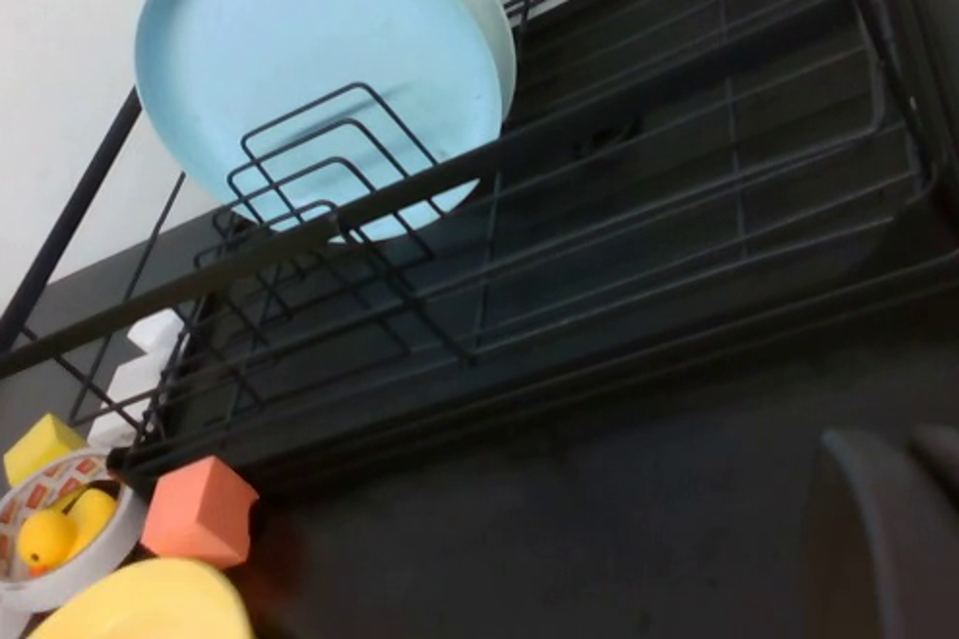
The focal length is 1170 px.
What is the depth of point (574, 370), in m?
0.504
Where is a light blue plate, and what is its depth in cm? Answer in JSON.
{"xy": [274, 14], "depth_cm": 58.3}
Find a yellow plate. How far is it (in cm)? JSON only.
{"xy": [154, 599], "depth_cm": 55.8}
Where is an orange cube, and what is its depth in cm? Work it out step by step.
Position in the image: (202, 502)
Edge pixels: (193, 555), (212, 457)
Apparent size = √((212 − 193)² + (555 − 457)²) = 100 px
Physical size ≈ 4.5 cm
Depth = focal length × physical size ÷ apparent size = 1170 × 4.5 ÷ 100 = 52.6 cm
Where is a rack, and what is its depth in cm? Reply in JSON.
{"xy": [748, 121], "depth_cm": 54.0}
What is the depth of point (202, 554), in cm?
55.2
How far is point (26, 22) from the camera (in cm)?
79.8
